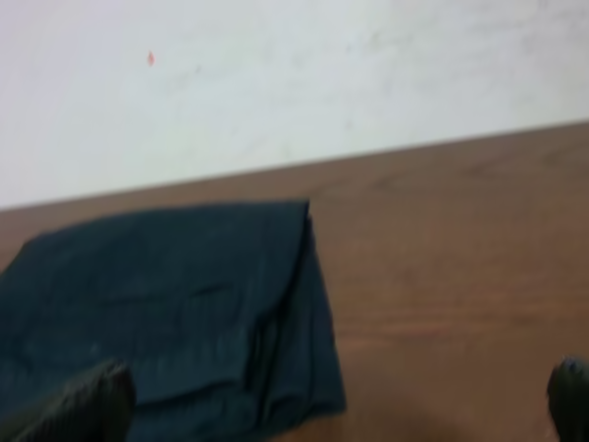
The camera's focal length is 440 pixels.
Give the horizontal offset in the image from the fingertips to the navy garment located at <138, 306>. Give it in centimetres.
left: 14.3

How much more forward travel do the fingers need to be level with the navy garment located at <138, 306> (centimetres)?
17.9

